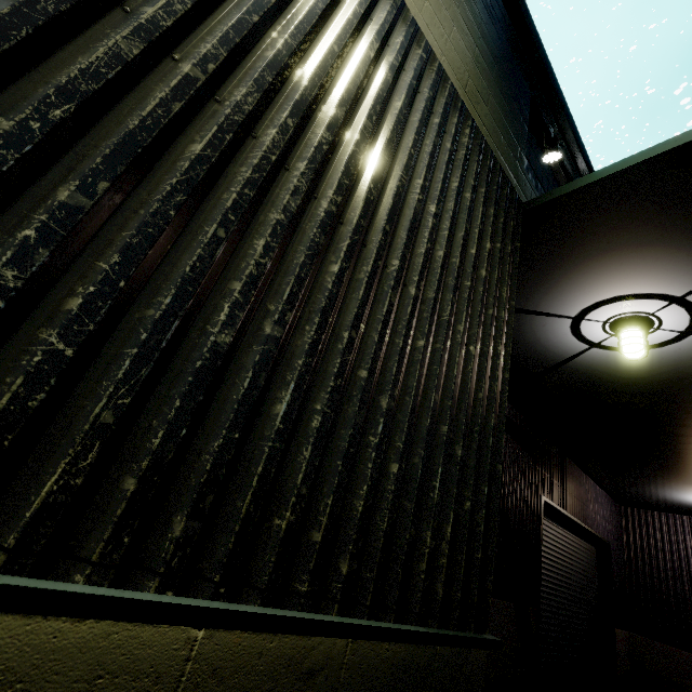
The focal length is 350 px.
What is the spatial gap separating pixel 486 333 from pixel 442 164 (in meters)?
1.19

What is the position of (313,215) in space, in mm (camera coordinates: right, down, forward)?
(-141, -557, 1480)

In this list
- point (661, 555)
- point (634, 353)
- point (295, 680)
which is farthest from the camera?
point (661, 555)

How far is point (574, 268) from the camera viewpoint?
12.2 ft

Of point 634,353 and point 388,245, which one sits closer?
point 388,245

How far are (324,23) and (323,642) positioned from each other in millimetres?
2708

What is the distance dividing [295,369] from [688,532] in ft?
47.1

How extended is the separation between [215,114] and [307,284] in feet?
2.23

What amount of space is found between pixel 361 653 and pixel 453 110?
3.31 meters

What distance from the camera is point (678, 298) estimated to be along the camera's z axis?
12.1ft

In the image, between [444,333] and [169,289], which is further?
[444,333]

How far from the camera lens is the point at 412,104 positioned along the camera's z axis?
2.21 m

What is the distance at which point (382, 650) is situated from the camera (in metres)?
1.36

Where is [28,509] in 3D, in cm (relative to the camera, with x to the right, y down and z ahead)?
(-70, 36, 77)

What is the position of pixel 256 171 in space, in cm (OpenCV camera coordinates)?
(-34, -67, 132)

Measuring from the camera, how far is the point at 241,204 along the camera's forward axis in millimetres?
1253

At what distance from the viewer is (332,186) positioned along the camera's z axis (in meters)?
1.59

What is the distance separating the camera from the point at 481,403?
2.20 metres

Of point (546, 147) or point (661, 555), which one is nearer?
point (546, 147)

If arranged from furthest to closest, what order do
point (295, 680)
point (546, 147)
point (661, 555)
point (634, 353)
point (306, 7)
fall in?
point (661, 555)
point (546, 147)
point (634, 353)
point (306, 7)
point (295, 680)

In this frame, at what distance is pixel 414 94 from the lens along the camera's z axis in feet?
7.39

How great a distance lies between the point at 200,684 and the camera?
0.93 metres

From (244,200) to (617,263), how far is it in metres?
3.88
